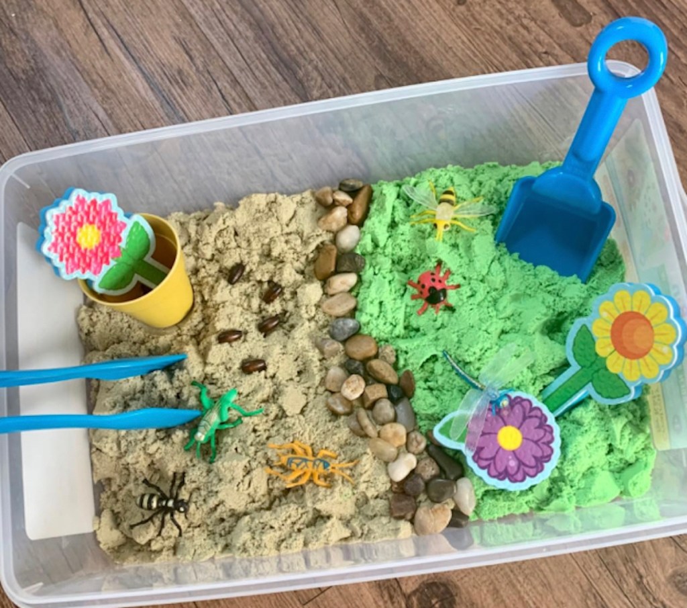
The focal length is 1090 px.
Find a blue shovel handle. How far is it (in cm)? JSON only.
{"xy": [613, 90], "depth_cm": 56.8}
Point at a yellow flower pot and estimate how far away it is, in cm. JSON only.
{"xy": [165, 293], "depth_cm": 61.7}
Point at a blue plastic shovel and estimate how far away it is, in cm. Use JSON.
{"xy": [572, 189], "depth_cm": 62.8}
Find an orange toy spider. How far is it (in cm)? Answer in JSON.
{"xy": [307, 465], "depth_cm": 61.9}
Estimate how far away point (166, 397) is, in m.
0.640
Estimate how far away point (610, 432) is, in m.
0.619
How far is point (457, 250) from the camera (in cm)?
65.3
